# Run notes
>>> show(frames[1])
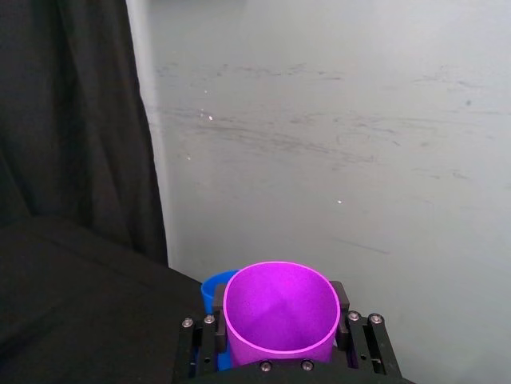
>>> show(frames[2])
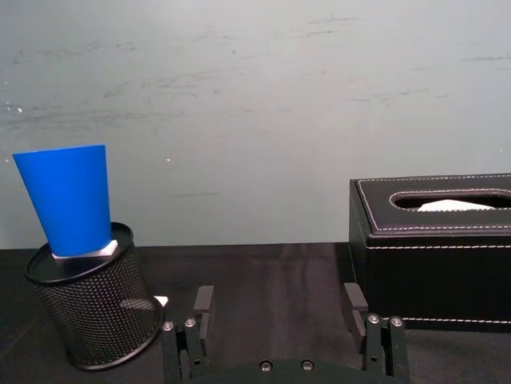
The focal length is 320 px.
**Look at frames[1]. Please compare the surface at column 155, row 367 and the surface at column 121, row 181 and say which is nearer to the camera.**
surface at column 155, row 367

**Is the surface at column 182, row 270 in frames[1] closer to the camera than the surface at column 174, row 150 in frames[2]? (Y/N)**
N.

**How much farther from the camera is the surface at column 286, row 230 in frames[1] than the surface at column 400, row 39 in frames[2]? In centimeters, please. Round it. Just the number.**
17

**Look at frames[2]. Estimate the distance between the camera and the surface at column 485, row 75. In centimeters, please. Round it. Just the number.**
59

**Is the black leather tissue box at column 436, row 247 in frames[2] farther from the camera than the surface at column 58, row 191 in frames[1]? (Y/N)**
N.

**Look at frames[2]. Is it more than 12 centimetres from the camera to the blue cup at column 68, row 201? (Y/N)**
Y.

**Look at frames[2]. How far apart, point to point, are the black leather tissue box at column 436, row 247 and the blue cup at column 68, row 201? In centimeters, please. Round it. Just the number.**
28

